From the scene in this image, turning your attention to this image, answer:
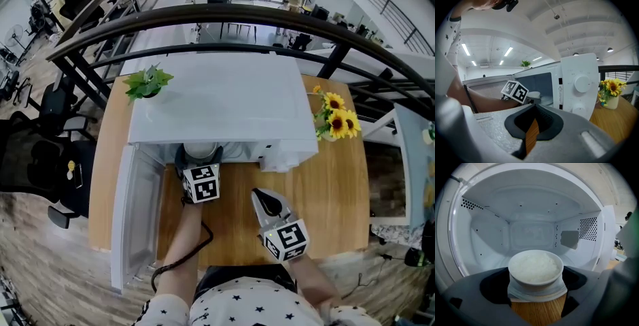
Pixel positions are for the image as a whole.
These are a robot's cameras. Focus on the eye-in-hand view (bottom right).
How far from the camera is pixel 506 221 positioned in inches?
8.11

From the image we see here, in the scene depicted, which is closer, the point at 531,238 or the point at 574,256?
the point at 574,256

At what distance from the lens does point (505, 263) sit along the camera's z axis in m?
0.155

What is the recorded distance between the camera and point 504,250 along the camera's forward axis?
217mm

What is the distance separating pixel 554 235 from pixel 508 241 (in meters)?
0.285

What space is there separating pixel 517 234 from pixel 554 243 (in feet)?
0.806

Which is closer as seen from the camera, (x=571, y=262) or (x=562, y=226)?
(x=571, y=262)

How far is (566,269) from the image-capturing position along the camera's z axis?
3.09 inches

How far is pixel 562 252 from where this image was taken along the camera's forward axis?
231mm

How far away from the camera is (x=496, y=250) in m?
0.158

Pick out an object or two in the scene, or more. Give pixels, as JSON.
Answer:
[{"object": "white bowl", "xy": [535, 271]}]

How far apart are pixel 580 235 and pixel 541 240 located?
0.206m

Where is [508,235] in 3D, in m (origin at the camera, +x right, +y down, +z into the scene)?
(-0.156, -0.051, 0.238)

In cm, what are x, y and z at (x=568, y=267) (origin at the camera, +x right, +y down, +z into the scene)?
(6.4, 4.6, 8.3)

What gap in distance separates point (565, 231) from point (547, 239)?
4.81 inches

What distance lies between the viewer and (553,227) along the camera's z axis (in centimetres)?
29.5

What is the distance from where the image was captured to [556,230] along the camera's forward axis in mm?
280

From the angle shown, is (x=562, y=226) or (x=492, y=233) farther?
(x=562, y=226)
